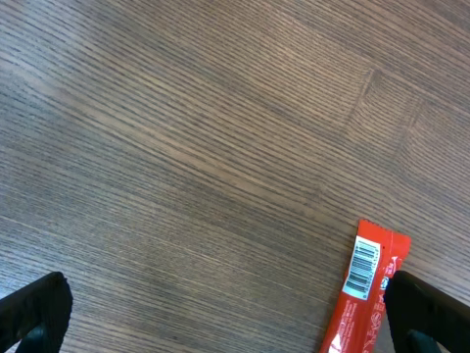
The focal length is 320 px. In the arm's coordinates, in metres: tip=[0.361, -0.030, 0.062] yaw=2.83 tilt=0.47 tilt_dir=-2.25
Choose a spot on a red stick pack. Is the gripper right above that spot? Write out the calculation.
Red stick pack: at (382, 245)
Spot straight below the gripper: (204, 238)
Gap right in the picture ≈ 0.102 m
Gap up in the picture ≈ -0.006 m
Picture right, in the arm's axes = (cos(yaw), sin(yaw)) = (cos(2.83), sin(2.83)) = (-0.952, 0.307)
Picture up, in the arm's axes = (-sin(yaw), cos(yaw)) = (-0.307, -0.952)
Move = gap right · picture right + gap up · picture up = 0.102 · (-0.952, 0.307) + (-0.006) · (-0.307, -0.952) = (-0.095, 0.037) m
Target = tip + move = (0.361, -0.030) + (-0.095, 0.037) = (0.266, 0.007) m
Length of the move = √((-0.095)² + 0.037²) = 0.102 m
Lined up (within 0.02 m)? 0.102 ≥ 0.02, so no
